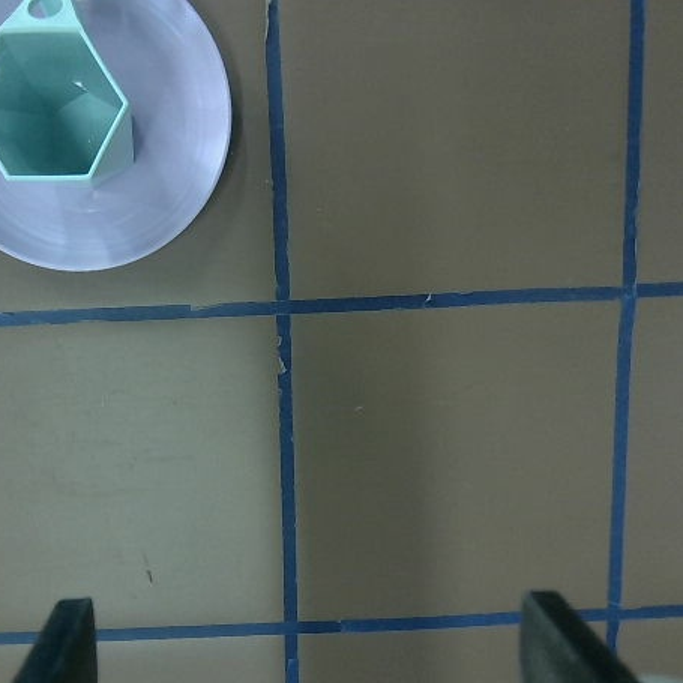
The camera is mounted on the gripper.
The side of the gripper that the plate at (156,47) is on is the left.
Along where the gripper points, the separation between its tips and the plate at (156,47) is 0.326 metres.
